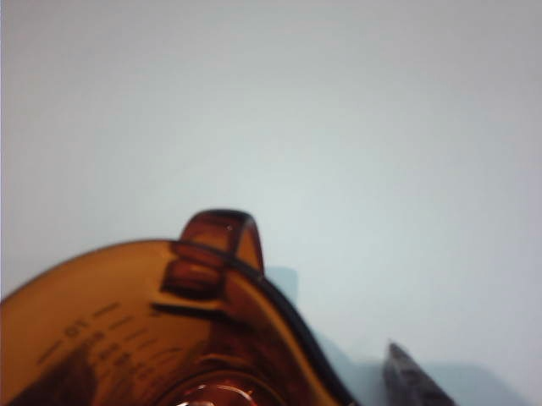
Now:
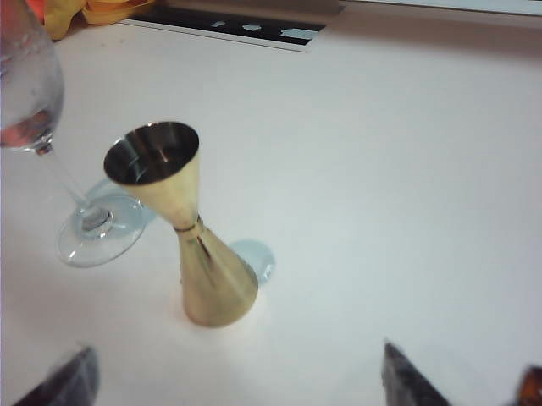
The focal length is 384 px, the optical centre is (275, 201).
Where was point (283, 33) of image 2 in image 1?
out of view
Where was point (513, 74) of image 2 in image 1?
out of view
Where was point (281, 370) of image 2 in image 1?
out of view
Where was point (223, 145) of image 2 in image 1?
out of view
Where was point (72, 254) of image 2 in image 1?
out of view
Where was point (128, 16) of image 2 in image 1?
out of view
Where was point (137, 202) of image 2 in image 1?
out of view
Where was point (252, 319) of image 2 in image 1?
out of view
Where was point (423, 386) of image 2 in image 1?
on the gripper
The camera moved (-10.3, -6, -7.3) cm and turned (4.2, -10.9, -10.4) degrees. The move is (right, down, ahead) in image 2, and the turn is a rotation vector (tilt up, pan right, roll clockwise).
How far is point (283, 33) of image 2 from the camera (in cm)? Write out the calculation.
Match in image 1: out of view, so can't triangulate
Depth by eye: about 52.7 cm
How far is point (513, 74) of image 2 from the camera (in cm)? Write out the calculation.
Match in image 1: out of view, so can't triangulate
Depth by eye: about 38.2 cm
